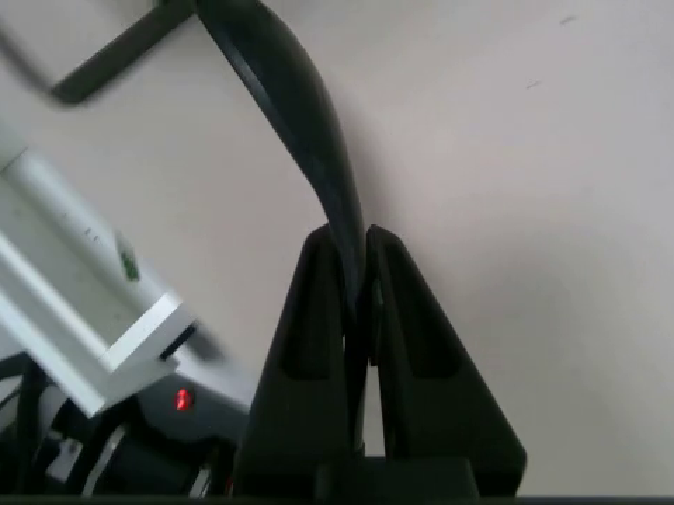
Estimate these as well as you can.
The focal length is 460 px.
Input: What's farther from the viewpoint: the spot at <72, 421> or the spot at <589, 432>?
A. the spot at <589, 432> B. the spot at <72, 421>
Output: B
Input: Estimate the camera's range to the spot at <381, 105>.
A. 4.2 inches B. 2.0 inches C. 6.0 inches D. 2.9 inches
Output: C
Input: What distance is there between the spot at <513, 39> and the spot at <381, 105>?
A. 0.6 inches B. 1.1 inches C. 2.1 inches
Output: C
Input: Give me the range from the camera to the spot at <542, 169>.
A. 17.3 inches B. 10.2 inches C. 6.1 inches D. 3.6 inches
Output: C
